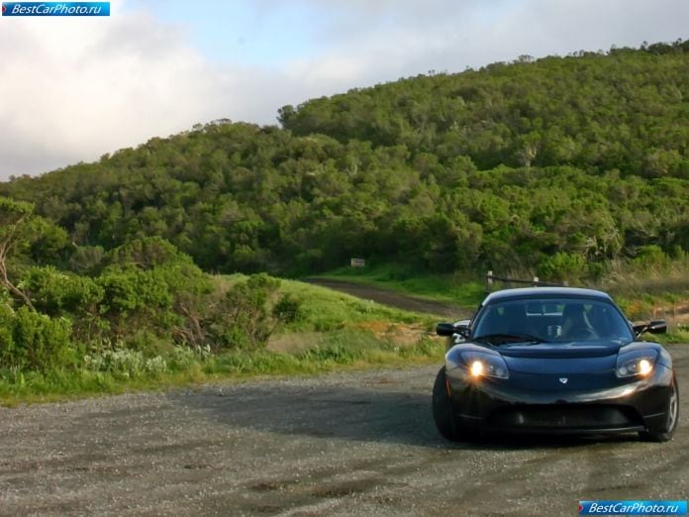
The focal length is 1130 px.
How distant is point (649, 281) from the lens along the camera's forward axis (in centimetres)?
3116

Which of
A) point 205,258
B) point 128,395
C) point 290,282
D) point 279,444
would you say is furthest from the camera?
point 205,258

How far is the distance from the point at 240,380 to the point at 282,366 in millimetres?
1268

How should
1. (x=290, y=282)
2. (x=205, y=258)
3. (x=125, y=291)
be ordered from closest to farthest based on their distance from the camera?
1. (x=125, y=291)
2. (x=290, y=282)
3. (x=205, y=258)

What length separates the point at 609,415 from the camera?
8547 mm

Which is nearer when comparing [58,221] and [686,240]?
[686,240]

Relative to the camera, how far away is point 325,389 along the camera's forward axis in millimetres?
13180

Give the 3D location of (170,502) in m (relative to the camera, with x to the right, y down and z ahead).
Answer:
(-1.06, 1.49, 6.94)

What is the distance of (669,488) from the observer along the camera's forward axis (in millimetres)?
7137

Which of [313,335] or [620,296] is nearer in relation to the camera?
[313,335]

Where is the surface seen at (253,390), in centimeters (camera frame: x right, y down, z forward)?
(-106, 154, 1324)

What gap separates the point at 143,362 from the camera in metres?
15.2

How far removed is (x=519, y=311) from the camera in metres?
10.2

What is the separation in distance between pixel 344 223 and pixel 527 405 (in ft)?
178

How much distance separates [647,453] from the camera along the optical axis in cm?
847

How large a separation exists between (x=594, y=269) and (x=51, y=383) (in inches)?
1193

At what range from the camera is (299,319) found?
31594 millimetres

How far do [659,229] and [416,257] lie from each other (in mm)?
12601

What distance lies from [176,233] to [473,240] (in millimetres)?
29261

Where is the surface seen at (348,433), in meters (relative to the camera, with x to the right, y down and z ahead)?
(0.04, 1.50, 9.73)

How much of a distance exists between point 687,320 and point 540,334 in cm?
1644

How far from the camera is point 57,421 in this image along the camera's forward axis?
10680 millimetres

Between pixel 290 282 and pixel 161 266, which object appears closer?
pixel 161 266
